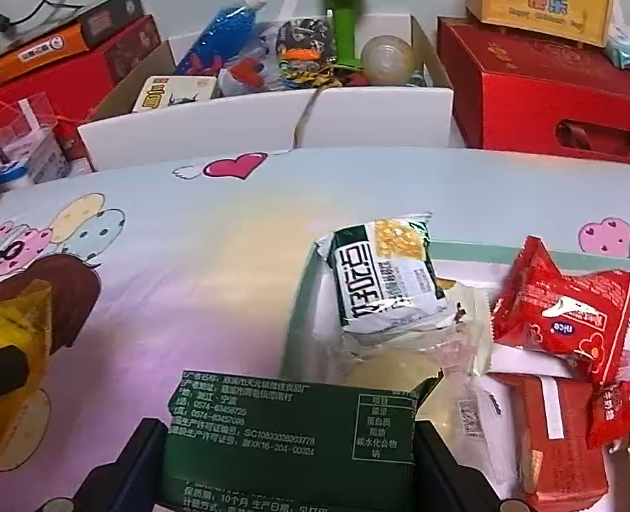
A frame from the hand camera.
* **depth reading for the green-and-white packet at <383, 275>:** 21.3 centimetres
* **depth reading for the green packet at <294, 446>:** 10.0 centimetres
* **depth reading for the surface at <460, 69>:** 46.6 centimetres
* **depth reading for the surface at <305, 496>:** 9.2 centimetres
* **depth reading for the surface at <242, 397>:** 10.9 centimetres
